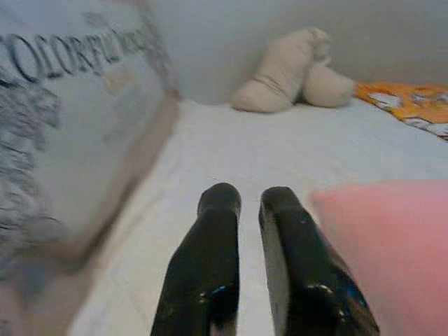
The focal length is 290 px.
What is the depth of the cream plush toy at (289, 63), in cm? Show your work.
True size ≈ 24.4 cm
Edges: (287, 35), (293, 102)
Size in the image = √((293 - 287)² + (102 - 35)²) = 67 px
Depth = focal length · true size / size in the image = 290 · 24.4 / 67 = 105.6 cm
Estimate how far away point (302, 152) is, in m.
0.730
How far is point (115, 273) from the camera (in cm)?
37.7
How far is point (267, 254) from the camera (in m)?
0.083
